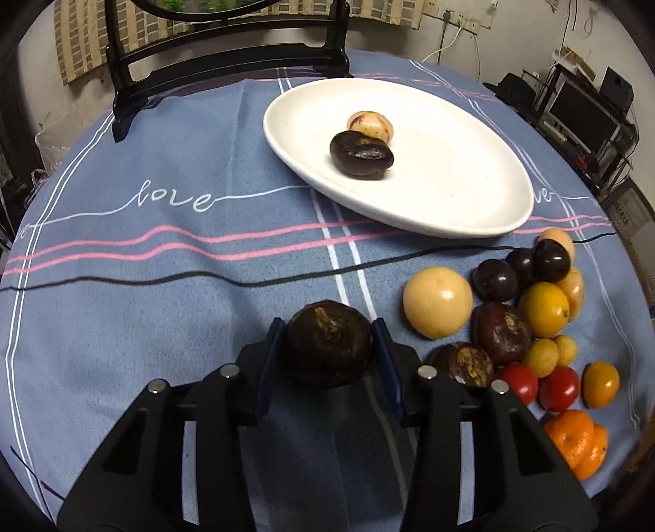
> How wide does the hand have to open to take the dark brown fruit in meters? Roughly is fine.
0.04
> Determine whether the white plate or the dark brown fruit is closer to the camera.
dark brown fruit
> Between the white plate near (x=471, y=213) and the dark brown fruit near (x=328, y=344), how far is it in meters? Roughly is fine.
0.16
